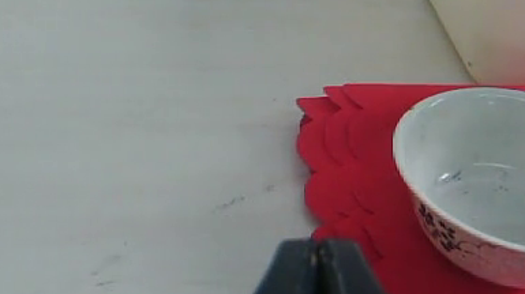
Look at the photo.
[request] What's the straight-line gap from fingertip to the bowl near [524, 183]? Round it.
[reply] Distance is 28 cm.
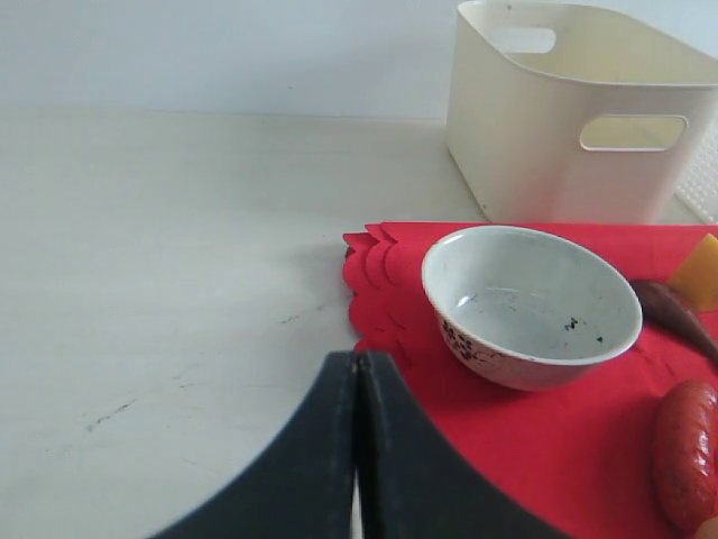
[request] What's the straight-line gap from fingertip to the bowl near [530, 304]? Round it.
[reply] Distance is 28 cm.
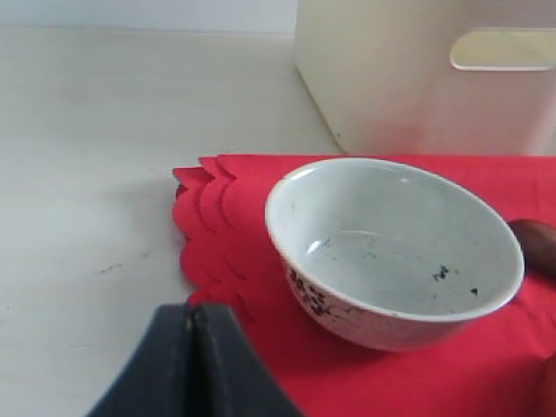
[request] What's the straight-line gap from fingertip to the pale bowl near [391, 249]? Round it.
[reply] Distance is 28 cm.
